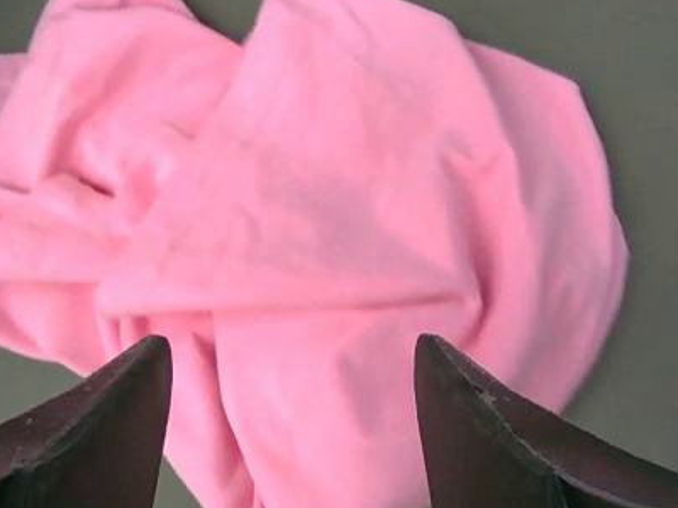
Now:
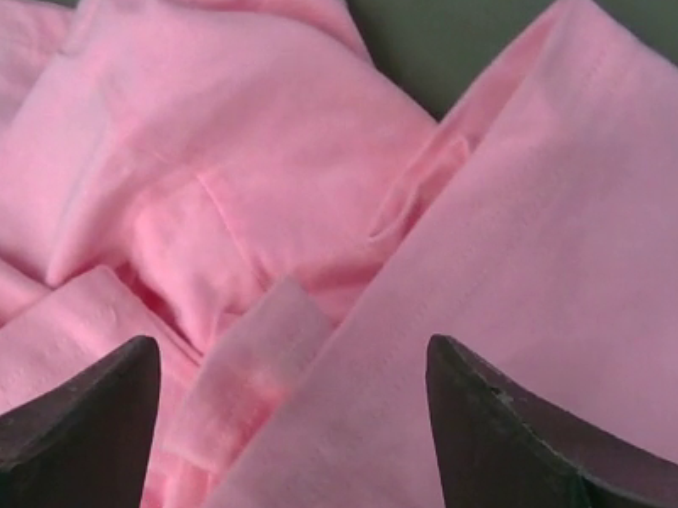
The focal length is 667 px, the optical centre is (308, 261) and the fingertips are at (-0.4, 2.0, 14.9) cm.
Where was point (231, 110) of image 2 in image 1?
[126, 61]
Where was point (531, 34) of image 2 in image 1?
out of view
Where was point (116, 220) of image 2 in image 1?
[69, 145]
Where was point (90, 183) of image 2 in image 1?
[50, 119]
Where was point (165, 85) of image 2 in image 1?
[87, 52]
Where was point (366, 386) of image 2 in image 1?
[215, 162]
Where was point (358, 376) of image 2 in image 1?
[210, 159]
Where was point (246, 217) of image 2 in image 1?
[145, 123]
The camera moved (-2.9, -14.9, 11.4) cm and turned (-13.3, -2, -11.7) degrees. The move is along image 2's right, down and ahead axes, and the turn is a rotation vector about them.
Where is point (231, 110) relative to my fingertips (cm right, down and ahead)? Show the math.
In image 1: (126, 61)
Lens distortion: small
With the camera's turn undone = (126, 61) rotated by (13.3, 2, 11.7) degrees = (197, -156)
Shift in y = -156 - 110 = -266 px
Pixels from centre = -156 - 261 = -417 px
Depth = (focal length * move down - pixels from centre * move ahead) / shift = (667 * (-14.9) - (-417) * 11.4) / (-266) = (-9938.3 - (-4753.8)) / (-266) = -5184.5 / (-266) = 19.5 cm
Right of the camera = (x - centre x) * depth / focal length = (231 - 308) * 19.5 / 667 = -2.3 cm
Down from the camera = (y - centre y) * depth / focal length = (110 - 261) * 19.5 / 667 = -4.4 cm
Offset = (right, down, depth) - fingertips = (-2.3, -4.4, 19.5) - (-0.4, 2.0, 14.9) = (-1.9, -6.4, 4.6) cm
Between the fingers? no
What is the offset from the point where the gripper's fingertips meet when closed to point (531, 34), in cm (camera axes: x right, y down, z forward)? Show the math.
In image 1: out of view, so can't triangulate
Depth by eye: about 17.7 cm
Right of the camera = (x - centre x) * depth / focal length = (531 - 308) * 17.7 / 667 = 5.9 cm
Down from the camera = (y - centre y) * depth / focal length = (34 - 261) * 17.7 / 667 = -6.0 cm
Offset = (right, down, depth) - fingertips = (5.9, -6.0, 17.7) - (-0.4, 2.0, 14.9) = (6.3, -8.0, 2.8) cm
Between the fingers? no
